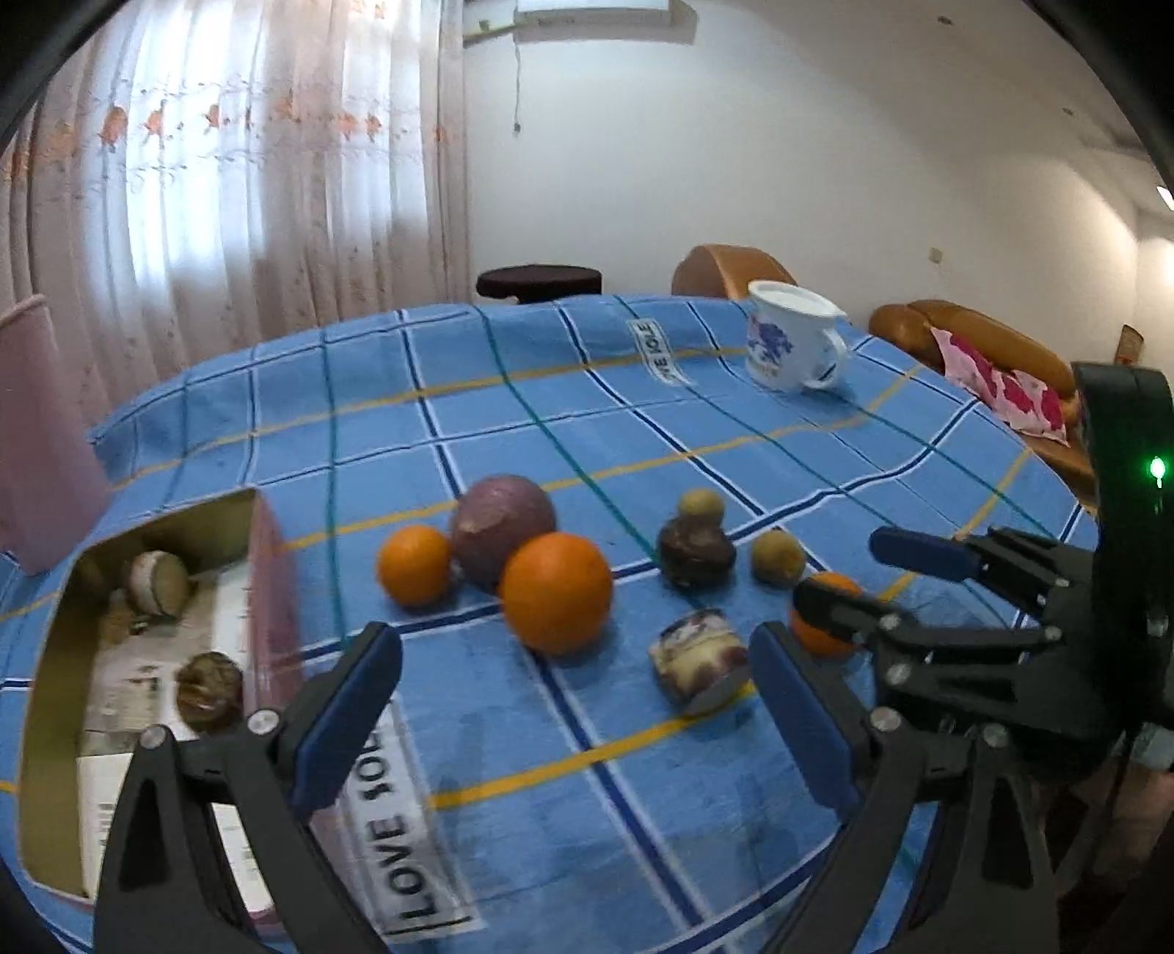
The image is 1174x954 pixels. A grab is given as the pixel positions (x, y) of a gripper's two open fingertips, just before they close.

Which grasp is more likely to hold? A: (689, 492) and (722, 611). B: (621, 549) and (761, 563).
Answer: A

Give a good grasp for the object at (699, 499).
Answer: [[635, 577], [737, 513]]

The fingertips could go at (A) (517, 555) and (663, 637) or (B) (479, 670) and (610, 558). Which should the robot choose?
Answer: B

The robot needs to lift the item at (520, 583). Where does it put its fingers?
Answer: [[474, 659], [619, 565]]

